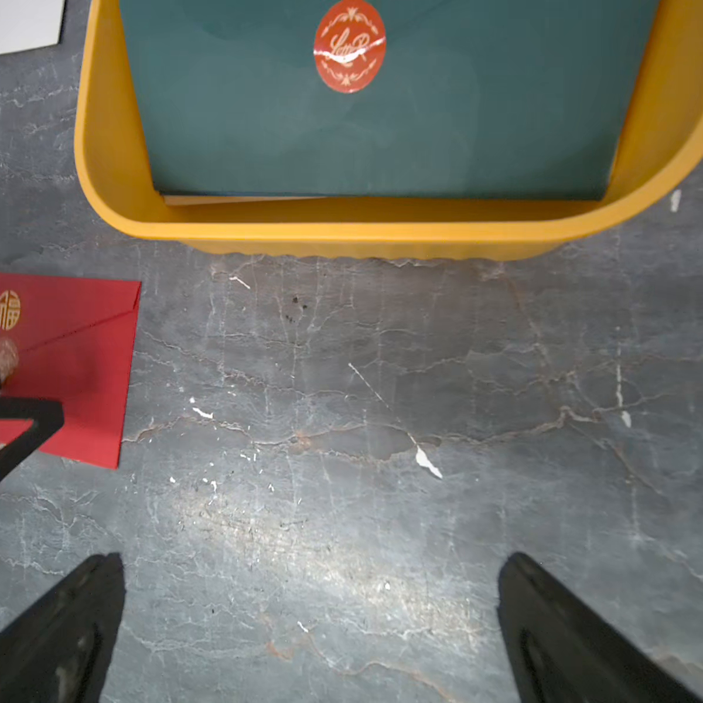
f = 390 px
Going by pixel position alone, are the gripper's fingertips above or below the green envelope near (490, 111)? below
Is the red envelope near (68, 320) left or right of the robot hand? left
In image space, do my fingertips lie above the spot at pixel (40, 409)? no
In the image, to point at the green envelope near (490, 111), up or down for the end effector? up
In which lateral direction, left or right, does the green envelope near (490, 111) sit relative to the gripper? right
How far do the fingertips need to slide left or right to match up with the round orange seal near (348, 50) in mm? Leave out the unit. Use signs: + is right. 15
